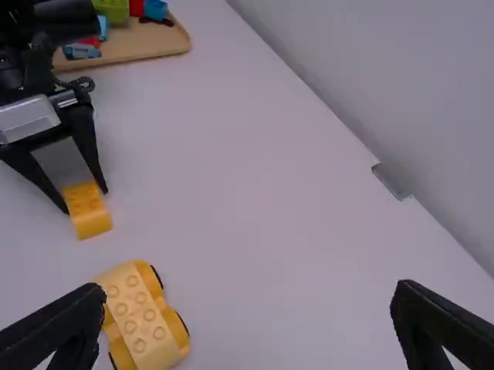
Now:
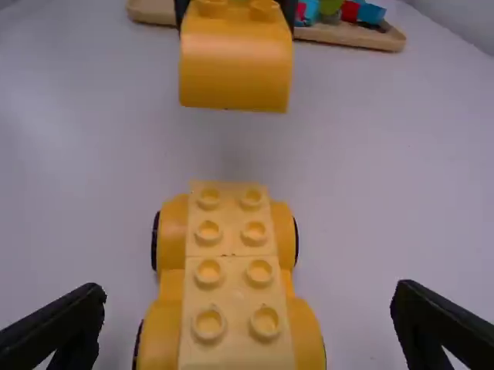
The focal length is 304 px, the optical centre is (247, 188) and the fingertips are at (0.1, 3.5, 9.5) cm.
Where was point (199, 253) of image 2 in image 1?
[122, 319]
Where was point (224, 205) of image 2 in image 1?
[121, 290]
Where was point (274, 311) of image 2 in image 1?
[160, 327]
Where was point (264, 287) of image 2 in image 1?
[153, 319]
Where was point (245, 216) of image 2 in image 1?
[133, 291]
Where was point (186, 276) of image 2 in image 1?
[121, 331]
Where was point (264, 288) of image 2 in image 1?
[153, 319]
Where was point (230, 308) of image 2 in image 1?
[144, 335]
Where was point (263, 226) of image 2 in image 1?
[142, 292]
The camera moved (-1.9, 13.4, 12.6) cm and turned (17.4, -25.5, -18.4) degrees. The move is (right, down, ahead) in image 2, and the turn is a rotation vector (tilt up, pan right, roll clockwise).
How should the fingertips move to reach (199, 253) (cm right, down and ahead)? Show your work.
In image 1: (122, 319)
Lens distortion: small
Without the rotation = (122, 319) rotated by (-17.4, 25.5, 18.4) degrees = (203, 393)
Parallax in y = 393 - 253 = 140 px
Pixels from centre = 393 - 188 = 205 px
Depth = (focal length * move down - pixels from centre * move ahead) / parallax = (304 * 13.4 - 205 * 12.6) / 140 = (4073.6 - 2583) / 140 = 1490.6 / 140 = 10.6 cm
Right of the camera = (x - centre x) * depth / focal length = (199 - 247) * 10.6 / 304 = -1.7 cm
Down from the camera = (y - centre y) * depth / focal length = (253 - 188) * 10.6 / 304 = 2.3 cm
Offset = (right, down, depth) - fingertips = (-1.7, 2.3, 10.6) - (0.1, 3.5, 9.5) = (-1.8, -1.2, 1.1) cm
Between the fingers? no
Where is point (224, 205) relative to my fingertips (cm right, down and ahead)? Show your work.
In image 1: (121, 290)
Lens distortion: small
Without the rotation = (121, 290) rotated by (-17.4, 25.5, 18.4) degrees = (214, 362)
Parallax in y = 362 - 205 = 157 px
Pixels from centre = 362 - 188 = 174 px
Depth = (focal length * move down - pixels from centre * move ahead) / parallax = (304 * 13.4 - 174 * 12.6) / 157 = (4073.6 - 2192.4) / 157 = 1881.2 / 157 = 12.0 cm
Right of the camera = (x - centre x) * depth / focal length = (224 - 247) * 12.0 / 304 = -0.9 cm
Down from the camera = (y - centre y) * depth / focal length = (205 - 188) * 12.0 / 304 = 0.7 cm
Offset = (right, down, depth) - fingertips = (-0.9, 0.7, 12.0) - (0.1, 3.5, 9.5) = (-1.0, -2.8, 2.5) cm
Between the fingers? no
